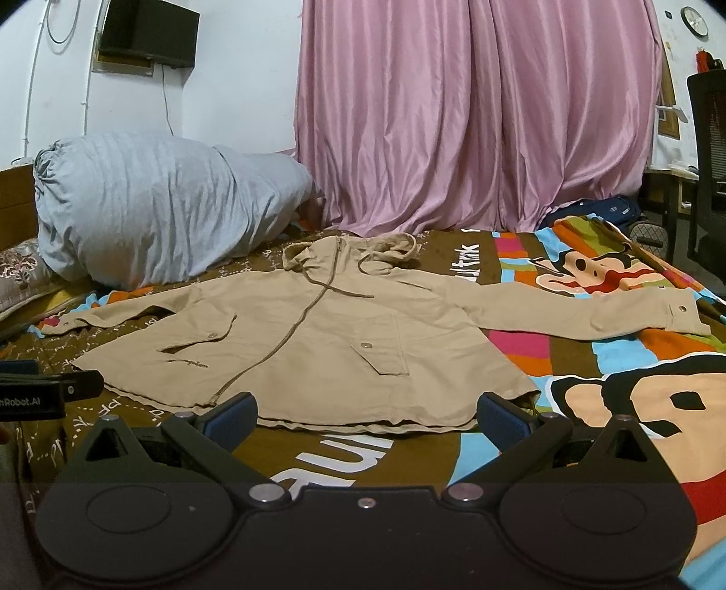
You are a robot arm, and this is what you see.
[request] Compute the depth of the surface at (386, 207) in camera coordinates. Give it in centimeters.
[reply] approx. 120.4 centimeters
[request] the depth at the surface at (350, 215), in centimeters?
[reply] approx. 143.9 centimeters
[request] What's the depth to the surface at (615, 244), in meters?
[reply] approx. 0.722 meters
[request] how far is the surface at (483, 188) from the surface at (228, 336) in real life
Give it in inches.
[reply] approx. 47.3 inches
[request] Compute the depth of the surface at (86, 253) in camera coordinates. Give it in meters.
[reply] approx. 0.655 meters
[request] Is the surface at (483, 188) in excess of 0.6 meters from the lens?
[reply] yes
